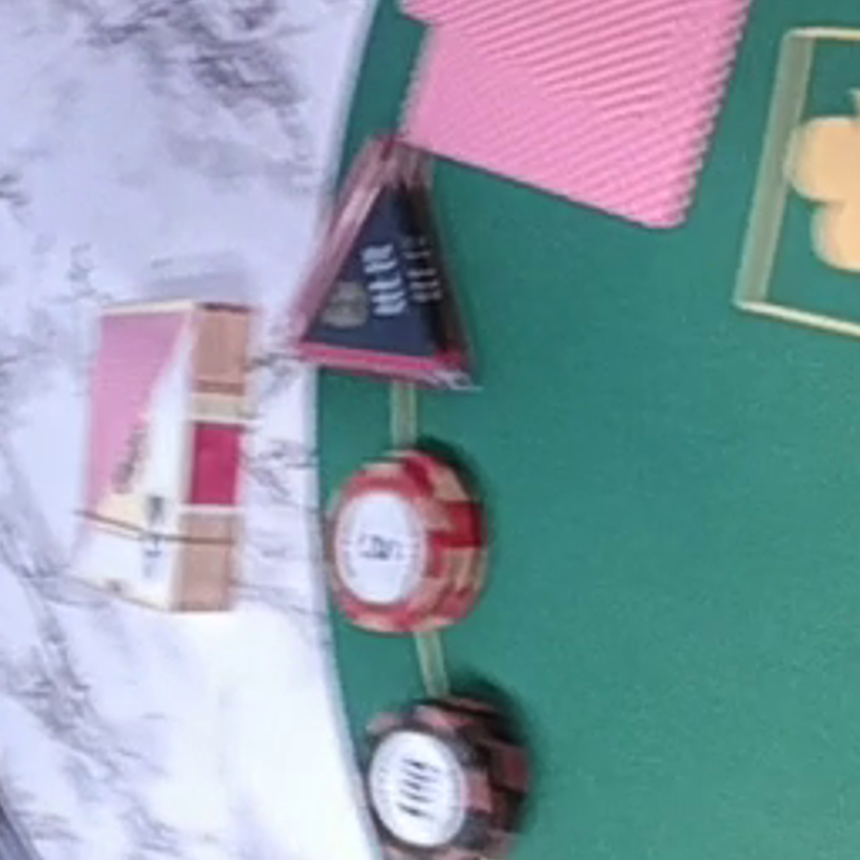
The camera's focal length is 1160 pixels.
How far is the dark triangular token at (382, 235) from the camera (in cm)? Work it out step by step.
True size ~ 5.9 cm
Opposite edges: (382, 142), (382, 374)
Size in pixels = 374 - 142 = 232 px
Depth = focal length * true size / size in pixels = 1160 * 5.9 / 232 = 29.5 cm
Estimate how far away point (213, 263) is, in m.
0.358
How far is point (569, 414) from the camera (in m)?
0.242
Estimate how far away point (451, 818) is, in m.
0.240
